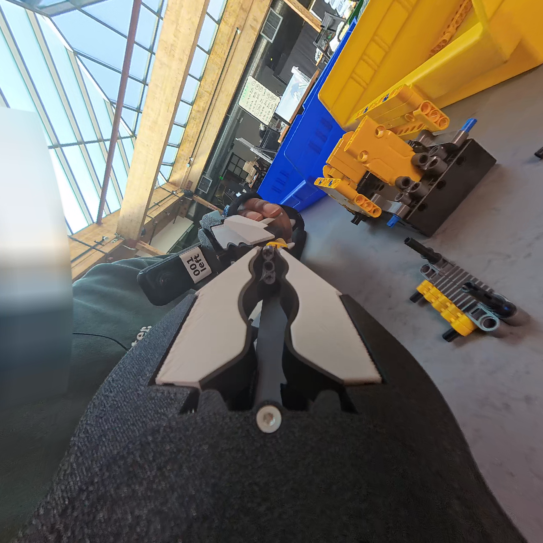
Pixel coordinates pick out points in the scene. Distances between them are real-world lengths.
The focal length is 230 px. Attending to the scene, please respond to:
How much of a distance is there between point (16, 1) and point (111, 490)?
656.8 cm

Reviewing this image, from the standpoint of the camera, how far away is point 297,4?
4.59m

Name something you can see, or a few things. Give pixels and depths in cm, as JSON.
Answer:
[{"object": "dark grey beam", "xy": [269, 271], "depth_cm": 13.8}, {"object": "blue bin", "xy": [305, 152], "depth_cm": 35.8}]

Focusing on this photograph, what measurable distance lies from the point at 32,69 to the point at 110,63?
140.0 cm

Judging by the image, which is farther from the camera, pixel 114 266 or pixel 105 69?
pixel 105 69

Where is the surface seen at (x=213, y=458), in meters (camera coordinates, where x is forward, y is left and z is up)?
(0.045, 0.012, -0.037)

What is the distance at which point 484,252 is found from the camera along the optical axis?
123 mm

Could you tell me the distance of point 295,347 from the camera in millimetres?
73

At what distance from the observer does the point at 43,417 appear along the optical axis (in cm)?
20.3

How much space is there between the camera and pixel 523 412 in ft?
0.28

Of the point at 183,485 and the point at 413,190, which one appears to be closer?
the point at 183,485

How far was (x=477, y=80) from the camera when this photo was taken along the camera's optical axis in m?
0.17

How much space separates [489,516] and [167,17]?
5.75 metres

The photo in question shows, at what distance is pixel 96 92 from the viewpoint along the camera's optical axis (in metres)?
4.88

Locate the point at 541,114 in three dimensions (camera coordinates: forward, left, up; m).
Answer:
(0.131, -0.155, 0.090)

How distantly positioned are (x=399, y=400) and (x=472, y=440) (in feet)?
0.23

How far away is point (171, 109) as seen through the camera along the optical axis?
4290mm

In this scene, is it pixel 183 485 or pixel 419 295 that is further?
pixel 419 295
